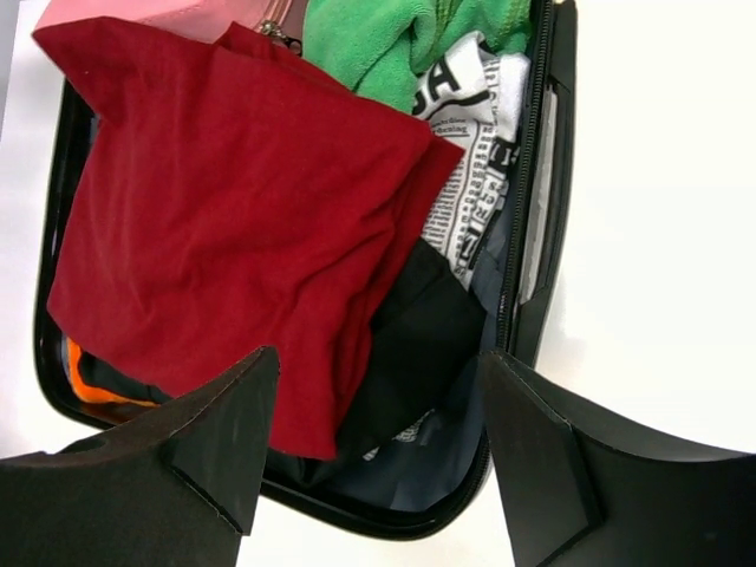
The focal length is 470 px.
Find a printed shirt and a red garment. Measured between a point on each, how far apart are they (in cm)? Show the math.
Printed shirt: at (478, 142), depth ~ 27.6 cm
Red garment: at (225, 201), depth ~ 26.2 cm
Difference across the image ~ 15.1 cm
Depth difference = 27.6 - 26.2 = 1.4 cm
Distance = sqrt(difference across the image**2 + depth difference**2) = sqrt(15.1**2 + 1.4**2) = 15.2 cm
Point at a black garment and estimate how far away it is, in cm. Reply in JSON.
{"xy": [425, 331], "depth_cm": 27.9}
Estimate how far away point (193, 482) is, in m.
0.08
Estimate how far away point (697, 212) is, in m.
0.30
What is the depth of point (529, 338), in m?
0.24
